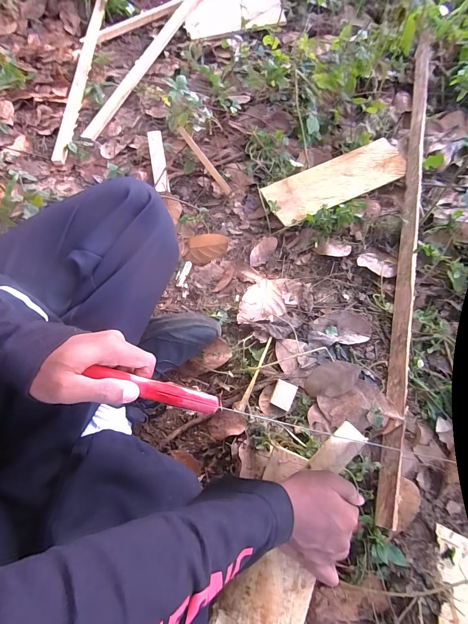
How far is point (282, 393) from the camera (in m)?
0.468
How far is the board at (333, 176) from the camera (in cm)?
64.5
